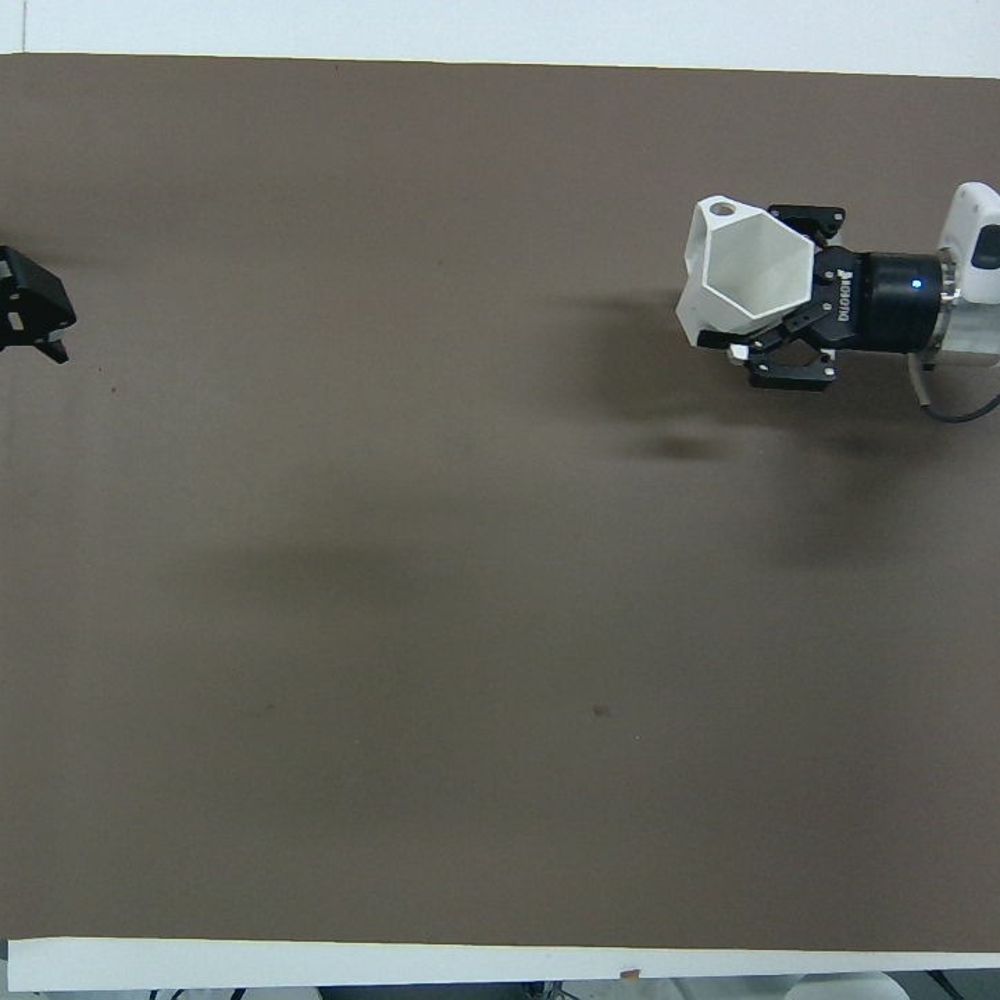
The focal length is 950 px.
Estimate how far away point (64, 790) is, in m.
0.83
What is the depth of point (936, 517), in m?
0.85
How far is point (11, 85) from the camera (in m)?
0.88
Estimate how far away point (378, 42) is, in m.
0.89
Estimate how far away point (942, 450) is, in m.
0.85
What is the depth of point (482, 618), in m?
0.84
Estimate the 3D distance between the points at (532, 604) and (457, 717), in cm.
12.0
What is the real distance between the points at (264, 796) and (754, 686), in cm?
44.5
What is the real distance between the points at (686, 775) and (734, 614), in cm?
14.8
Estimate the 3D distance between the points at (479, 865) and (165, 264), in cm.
61.0
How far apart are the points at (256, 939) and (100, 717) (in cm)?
23.6
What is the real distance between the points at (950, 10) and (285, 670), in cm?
87.7
